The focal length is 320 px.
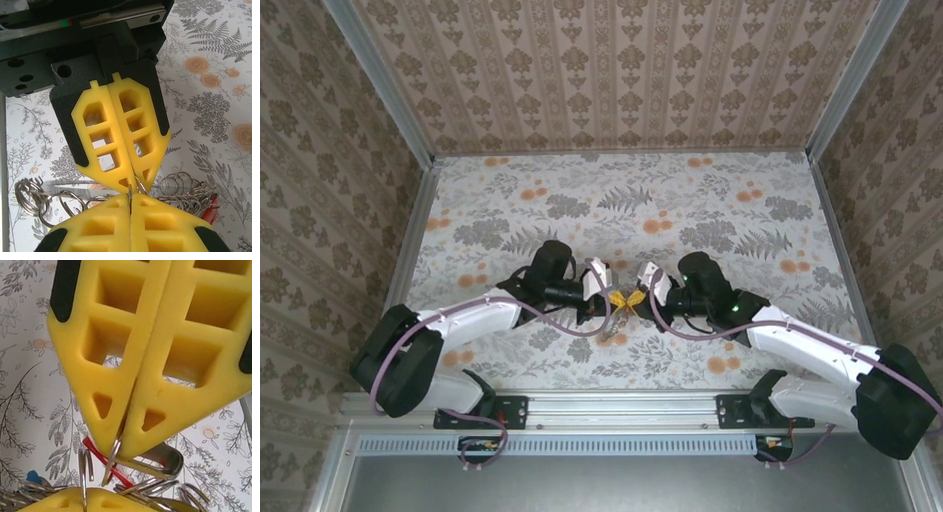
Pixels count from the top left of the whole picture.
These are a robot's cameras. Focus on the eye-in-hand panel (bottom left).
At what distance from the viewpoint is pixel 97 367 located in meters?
0.074

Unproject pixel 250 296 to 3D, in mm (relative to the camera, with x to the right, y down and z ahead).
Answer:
(24, -18, 67)

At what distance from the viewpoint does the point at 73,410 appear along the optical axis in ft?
0.855

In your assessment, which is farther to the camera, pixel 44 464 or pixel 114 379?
pixel 44 464

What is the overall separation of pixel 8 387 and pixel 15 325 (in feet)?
0.262

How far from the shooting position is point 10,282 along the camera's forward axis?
352mm

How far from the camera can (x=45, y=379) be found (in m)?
0.274

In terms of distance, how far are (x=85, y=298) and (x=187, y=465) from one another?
20.5cm

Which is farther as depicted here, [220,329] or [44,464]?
[44,464]

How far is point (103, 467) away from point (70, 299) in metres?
0.180

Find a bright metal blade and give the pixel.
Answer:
(166,460)

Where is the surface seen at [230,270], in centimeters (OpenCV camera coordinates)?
(2.3, -2.6, 7.5)

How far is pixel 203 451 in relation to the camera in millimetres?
263

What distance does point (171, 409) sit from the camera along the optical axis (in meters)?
0.073

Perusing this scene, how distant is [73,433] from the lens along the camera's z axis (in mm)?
247

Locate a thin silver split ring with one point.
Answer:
(83,476)

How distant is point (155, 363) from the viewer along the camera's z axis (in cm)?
7.2

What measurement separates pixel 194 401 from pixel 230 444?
0.218 metres

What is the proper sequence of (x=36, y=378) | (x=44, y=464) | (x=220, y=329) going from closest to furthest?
(x=220, y=329) < (x=44, y=464) < (x=36, y=378)
